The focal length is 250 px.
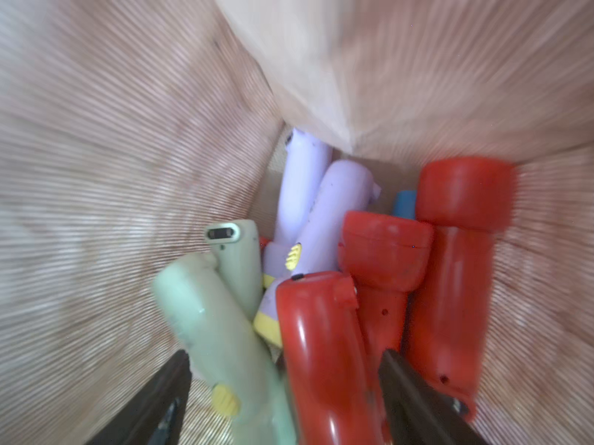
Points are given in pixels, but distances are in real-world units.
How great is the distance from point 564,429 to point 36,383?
195 millimetres

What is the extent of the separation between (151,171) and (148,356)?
0.12 m

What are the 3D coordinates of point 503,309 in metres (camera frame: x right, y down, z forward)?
(0.098, 0.039, 0.123)

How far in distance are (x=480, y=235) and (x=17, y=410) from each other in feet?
0.68

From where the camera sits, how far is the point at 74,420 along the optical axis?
0.11 metres

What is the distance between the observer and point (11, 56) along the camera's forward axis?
58 millimetres

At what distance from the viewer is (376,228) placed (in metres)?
0.12

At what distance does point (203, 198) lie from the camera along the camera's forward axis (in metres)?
0.16

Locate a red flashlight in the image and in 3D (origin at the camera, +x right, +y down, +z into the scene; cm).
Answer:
(322, 346), at (1.0, 4.8, 10.3)

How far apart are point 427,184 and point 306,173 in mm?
76

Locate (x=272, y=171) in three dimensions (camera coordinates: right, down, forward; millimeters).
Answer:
(-23, -43, 223)

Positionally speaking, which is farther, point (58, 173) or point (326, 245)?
point (326, 245)

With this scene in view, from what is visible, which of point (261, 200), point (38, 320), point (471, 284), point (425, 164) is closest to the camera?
point (38, 320)

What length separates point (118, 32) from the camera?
0.07 meters

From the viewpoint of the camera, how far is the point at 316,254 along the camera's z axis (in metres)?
0.15

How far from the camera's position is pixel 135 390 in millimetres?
156

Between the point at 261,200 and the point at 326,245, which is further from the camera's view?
the point at 261,200

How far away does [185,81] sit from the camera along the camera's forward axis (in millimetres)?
105
